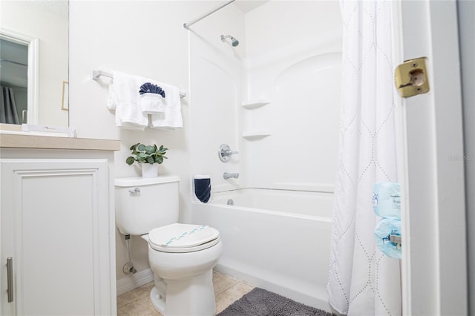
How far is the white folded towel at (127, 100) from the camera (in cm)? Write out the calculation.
Opposite edges: (115, 71), (132, 129)
True size ≈ 36.6 cm
Size in pixels = sqrt((132 - 115)^2 + (129 - 71)^2) = 60 px
Focal length ≈ 230 px
Depth = focal length * true size / size in pixels = 230 * 36.6 / 60 = 140.3 cm
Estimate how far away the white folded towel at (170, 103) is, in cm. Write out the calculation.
Opposite edges: (166, 83), (166, 128)
True size ≈ 31.5 cm
Size in pixels = 128 - 83 = 45 px
Depth = focal length * true size / size in pixels = 230 * 31.5 / 45 = 161.0 cm
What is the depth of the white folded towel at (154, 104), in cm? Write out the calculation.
Opposite edges: (140, 103), (164, 103)
True size ≈ 15.3 cm
Size in pixels = 164 - 140 = 24 px
Depth = focal length * true size / size in pixels = 230 * 15.3 / 24 = 146.6 cm
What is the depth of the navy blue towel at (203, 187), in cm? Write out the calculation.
Opposite edges: (202, 175), (203, 203)
True size ≈ 22.8 cm
Size in pixels = sqrt((203 - 202)^2 + (203 - 175)^2) = 28 px
Depth = focal length * true size / size in pixels = 230 * 22.8 / 28 = 187.3 cm
